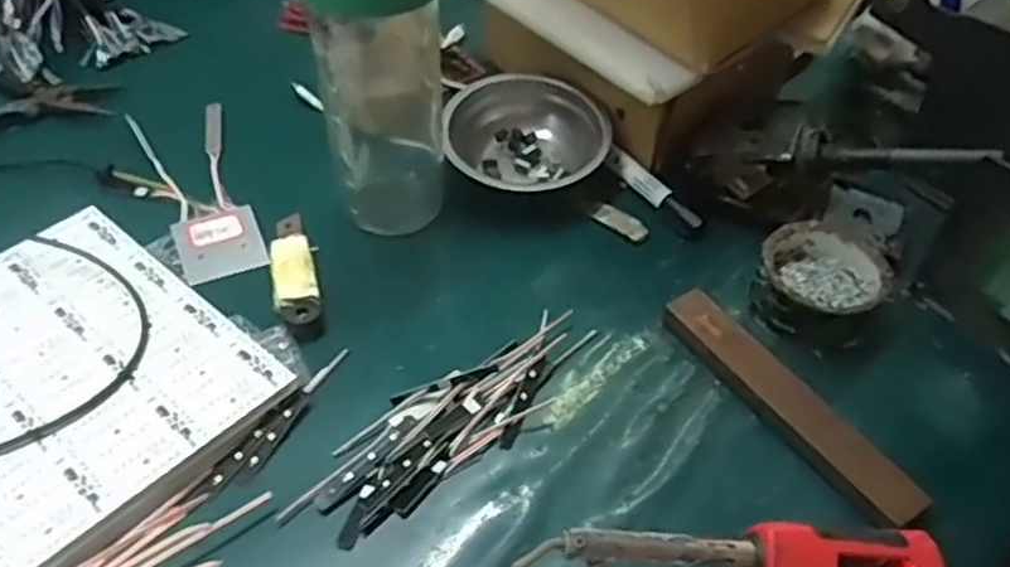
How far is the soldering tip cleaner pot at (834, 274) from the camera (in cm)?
55.3
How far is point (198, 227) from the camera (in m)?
0.594
